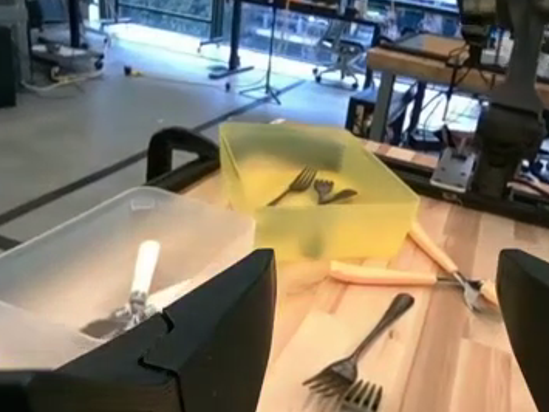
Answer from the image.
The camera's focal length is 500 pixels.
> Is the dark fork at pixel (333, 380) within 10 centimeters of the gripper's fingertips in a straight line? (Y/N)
N
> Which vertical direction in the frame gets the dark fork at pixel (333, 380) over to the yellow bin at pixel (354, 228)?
Up
